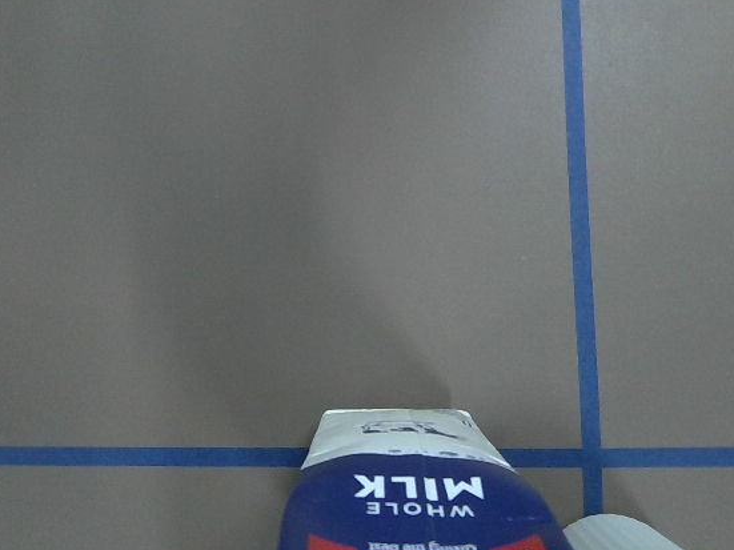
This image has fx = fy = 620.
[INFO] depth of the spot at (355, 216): 13.1 inches
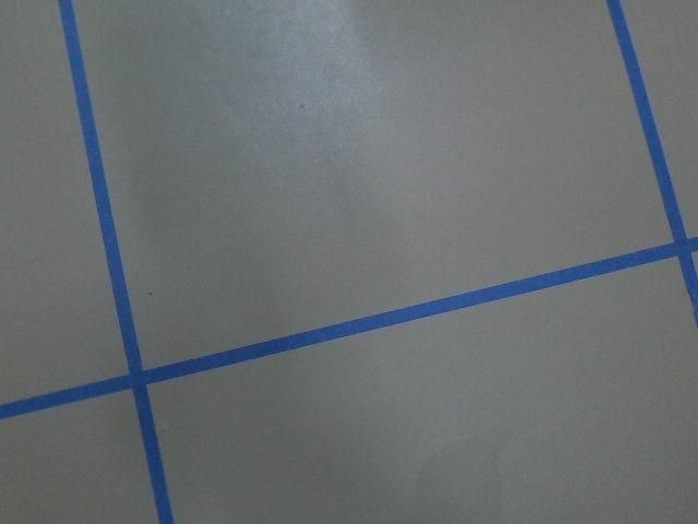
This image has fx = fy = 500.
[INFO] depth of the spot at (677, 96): 14.4 inches
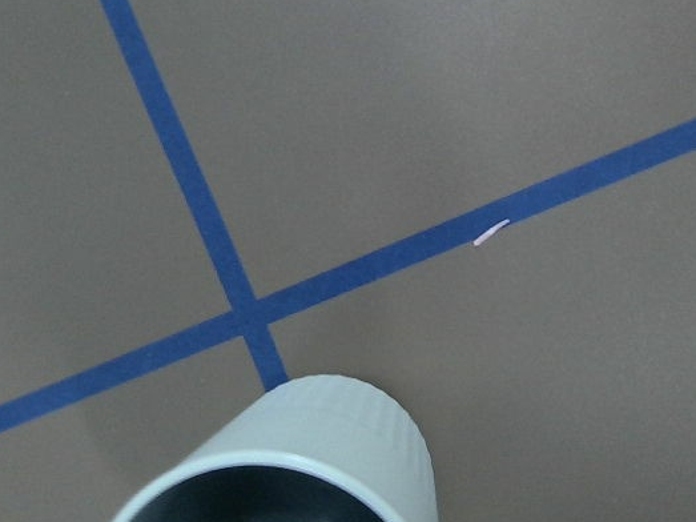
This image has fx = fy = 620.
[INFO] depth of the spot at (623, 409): 8.4 inches
